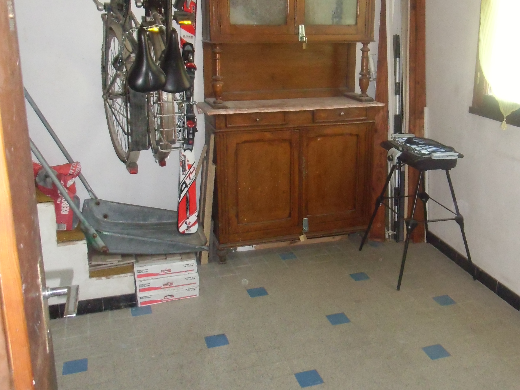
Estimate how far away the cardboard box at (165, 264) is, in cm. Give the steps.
Endpoints: (133, 268), (196, 260)
Real size ≈ 33.9 cm
Apparent size = √((196 - 133)² + (268 - 260)²) = 64 px
Focal length ≈ 570 px
Distance from the camera = focal length × real size / apparent size = 570 × 33.9 / 64 = 301.9 cm
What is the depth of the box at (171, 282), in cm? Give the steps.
Endpoints: (136, 286), (198, 277)
Real size ≈ 34.0 cm
Apparent size = √((198 - 136)² + (286 - 277)²) = 63 px
Distance from the camera = focal length × real size / apparent size = 570 × 34.0 / 63 = 307.6 cm
